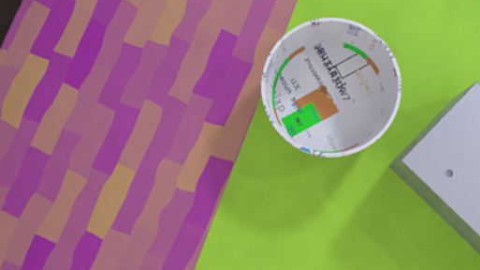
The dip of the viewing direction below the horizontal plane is 82°.
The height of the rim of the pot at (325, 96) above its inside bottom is 55 millimetres.
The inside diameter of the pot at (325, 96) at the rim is 100 millimetres.
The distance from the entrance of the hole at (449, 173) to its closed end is 4 millimetres.
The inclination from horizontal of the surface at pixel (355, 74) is 0°.
